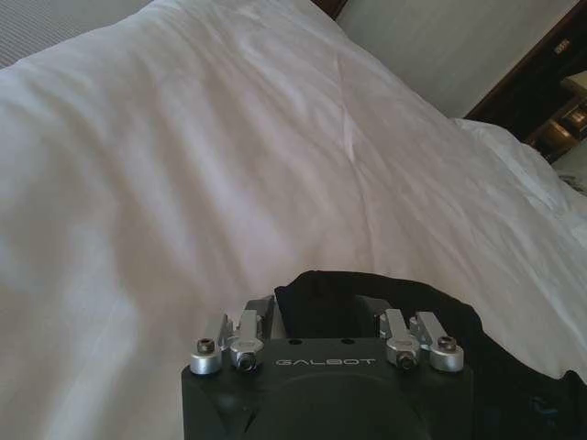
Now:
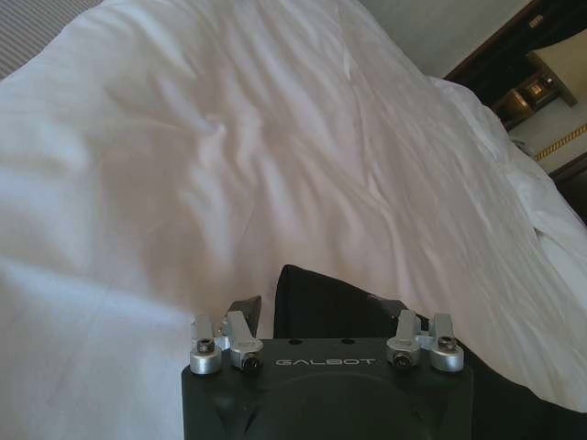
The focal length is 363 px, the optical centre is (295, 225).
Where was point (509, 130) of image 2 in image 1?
[552, 163]
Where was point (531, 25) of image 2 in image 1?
[557, 51]
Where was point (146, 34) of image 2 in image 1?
out of view
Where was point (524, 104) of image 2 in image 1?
[566, 134]
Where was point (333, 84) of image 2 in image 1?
[323, 181]
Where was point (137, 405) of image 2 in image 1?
out of view
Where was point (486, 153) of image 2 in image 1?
[540, 206]
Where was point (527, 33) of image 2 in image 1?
[555, 59]
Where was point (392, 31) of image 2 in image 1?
[407, 73]
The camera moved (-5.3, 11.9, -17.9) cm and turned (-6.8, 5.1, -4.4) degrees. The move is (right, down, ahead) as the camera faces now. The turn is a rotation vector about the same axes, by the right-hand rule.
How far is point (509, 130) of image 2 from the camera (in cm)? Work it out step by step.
In image 1: (552, 163)
Lens distortion: small
With the camera's turn undone = (552, 163) rotated by (6.8, -5.1, 4.4) degrees = (517, 141)
Disparity in y = 141 − 130 = 11 px
Pixels from centre = 141 − 225 = -84 px
Depth = (focal length × move down − pixels from centre × move ahead) ÷ disparity = (363 × 11.9 − (-84) × (-17.9)) ÷ 11 = (4319.7 − 1503.6) ÷ 11 = 2816.1 ÷ 11 = 256.0 cm
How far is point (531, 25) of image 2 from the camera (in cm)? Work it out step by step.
In image 1: (557, 51)
Lens distortion: small
With the camera's turn undone = (557, 51) rotated by (6.8, -5.1, 4.4) degrees = (539, 28)
Disparity in x = 539 − 531 = 8 px, too small to triangulate
Depth by eye ≈ 303.9 cm
